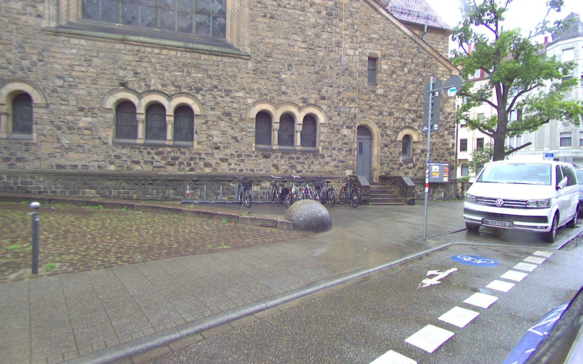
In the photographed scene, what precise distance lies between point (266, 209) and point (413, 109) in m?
10.1

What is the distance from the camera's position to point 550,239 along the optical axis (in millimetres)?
7246

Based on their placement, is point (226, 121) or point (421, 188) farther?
point (421, 188)

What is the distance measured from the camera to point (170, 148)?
11.9 metres

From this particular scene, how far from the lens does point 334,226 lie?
26.9 ft

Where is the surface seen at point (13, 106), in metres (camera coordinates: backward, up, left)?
(-10.81, 2.57, 9.76)

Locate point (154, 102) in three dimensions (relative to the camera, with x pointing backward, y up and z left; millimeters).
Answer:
(-12036, 2996, 5342)

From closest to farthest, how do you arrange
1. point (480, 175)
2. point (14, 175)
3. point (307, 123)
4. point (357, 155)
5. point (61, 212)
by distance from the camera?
point (61, 212), point (480, 175), point (14, 175), point (307, 123), point (357, 155)

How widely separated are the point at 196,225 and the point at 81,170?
638cm

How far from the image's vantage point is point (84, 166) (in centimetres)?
1110

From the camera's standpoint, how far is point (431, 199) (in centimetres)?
1617

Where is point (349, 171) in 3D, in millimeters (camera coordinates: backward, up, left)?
(-14056, 477, -2637)

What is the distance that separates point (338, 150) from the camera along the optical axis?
45.6 ft

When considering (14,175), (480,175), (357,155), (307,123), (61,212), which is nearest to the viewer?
(61,212)

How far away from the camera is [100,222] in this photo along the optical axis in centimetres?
714

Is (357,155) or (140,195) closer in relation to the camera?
(140,195)

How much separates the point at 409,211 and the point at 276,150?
5682 millimetres

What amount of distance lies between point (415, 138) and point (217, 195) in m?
10.7

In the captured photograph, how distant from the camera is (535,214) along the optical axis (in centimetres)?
696

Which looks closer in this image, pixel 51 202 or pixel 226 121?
pixel 51 202

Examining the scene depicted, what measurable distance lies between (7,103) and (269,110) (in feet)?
30.0

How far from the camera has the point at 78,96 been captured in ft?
36.0

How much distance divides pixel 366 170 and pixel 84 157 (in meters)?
12.2
